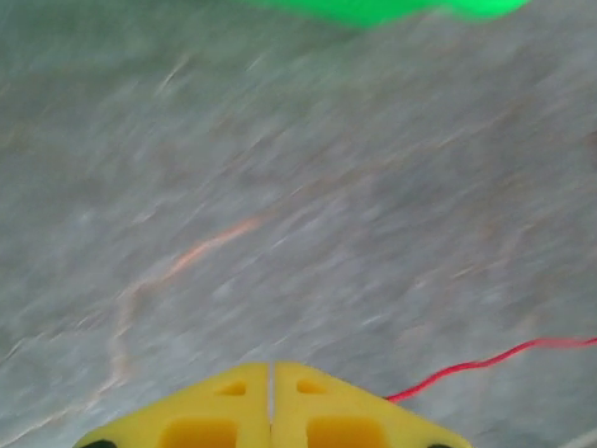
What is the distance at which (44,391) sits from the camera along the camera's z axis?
0.215 metres

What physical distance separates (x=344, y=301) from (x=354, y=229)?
1.75 inches

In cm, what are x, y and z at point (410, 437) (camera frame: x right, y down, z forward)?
(1.5, 2.8, 6.8)

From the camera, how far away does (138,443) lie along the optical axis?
64 millimetres

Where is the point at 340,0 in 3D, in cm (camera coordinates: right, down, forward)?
(2.3, -12.4, 27.3)

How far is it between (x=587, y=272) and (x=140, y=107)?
38.1 centimetres

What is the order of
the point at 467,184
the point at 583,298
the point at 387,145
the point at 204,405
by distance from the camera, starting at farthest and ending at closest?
the point at 583,298, the point at 467,184, the point at 387,145, the point at 204,405

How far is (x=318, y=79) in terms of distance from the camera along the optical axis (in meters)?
0.309

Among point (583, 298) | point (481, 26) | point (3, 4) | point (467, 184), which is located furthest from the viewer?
point (583, 298)

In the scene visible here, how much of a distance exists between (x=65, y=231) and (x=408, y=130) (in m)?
0.228

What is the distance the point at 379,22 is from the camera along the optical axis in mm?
310

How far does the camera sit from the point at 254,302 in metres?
0.271

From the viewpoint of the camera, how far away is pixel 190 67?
265mm

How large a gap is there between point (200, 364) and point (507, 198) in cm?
26.4

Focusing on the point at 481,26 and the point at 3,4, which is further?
the point at 481,26

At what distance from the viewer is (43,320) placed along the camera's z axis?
0.217m

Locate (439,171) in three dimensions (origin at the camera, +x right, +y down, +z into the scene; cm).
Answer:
(9.8, -3.7, 35.4)

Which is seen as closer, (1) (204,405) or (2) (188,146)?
(1) (204,405)

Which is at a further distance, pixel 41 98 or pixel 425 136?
pixel 425 136

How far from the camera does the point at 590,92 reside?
46.4cm

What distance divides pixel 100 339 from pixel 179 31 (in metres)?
0.165

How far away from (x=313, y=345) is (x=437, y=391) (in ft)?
0.329

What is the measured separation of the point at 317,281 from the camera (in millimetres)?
293
